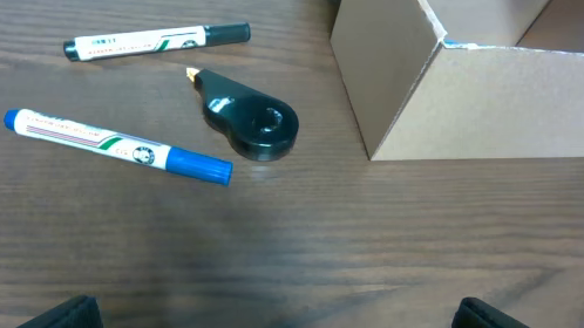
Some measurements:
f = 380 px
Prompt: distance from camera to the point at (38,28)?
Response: 28.9 cm.

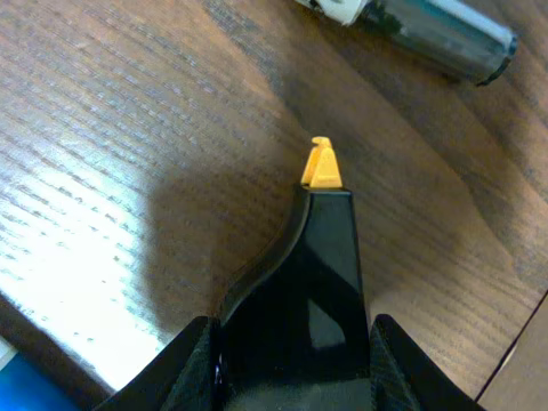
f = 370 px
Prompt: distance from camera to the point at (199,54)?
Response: 8.9 cm.

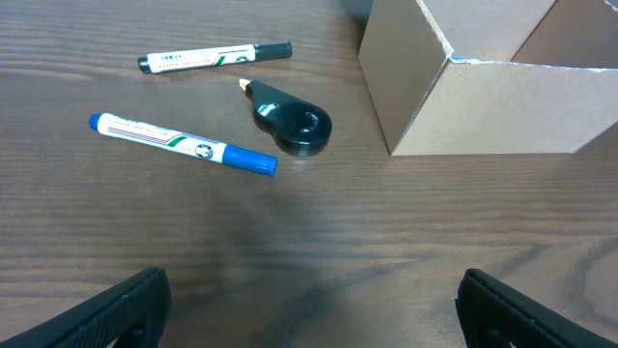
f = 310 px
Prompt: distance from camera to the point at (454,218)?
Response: 24.1 cm.

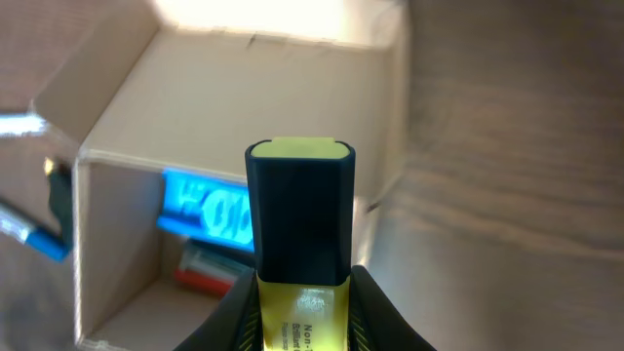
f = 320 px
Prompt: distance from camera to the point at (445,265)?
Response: 28.5 cm.

